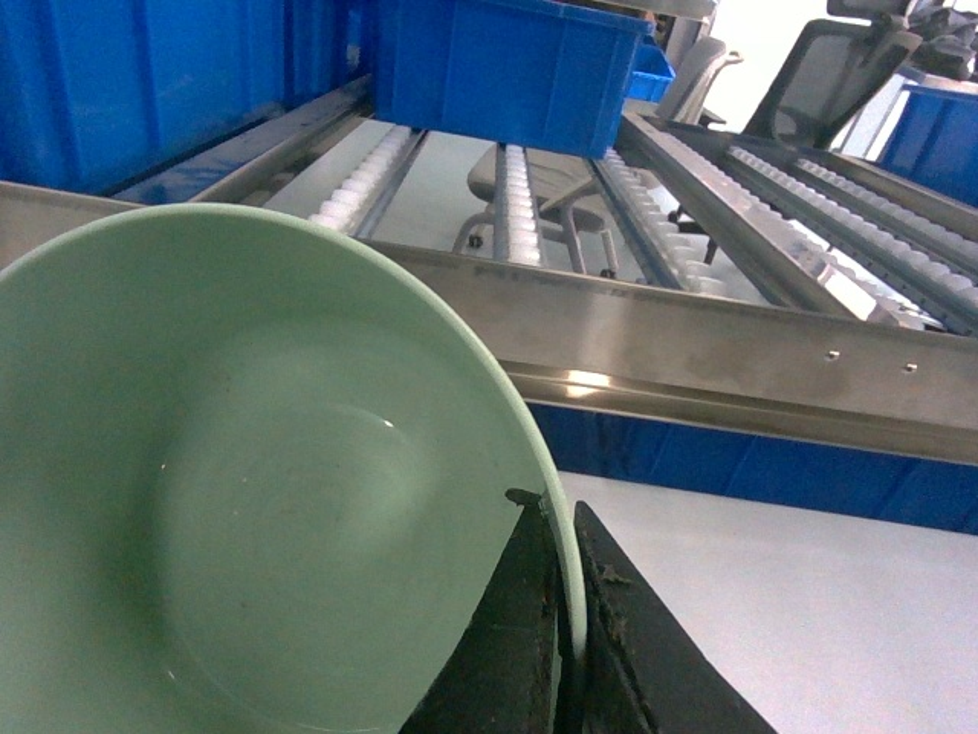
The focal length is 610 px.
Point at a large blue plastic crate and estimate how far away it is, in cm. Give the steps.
Location: (541, 61)
Edge pixels: (379, 47), (625, 88)
Span in pixels = sqrt((625 - 379)^2 + (88 - 47)^2) = 249 px
True span: about 32.2 cm
Depth = focal length * true span / span in pixels = 610 * 32.2 / 249 = 78.9 cm
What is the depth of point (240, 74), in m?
0.60
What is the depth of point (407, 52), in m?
0.77
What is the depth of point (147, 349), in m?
0.12
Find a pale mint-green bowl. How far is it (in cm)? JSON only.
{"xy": [263, 444], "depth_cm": 13.1}
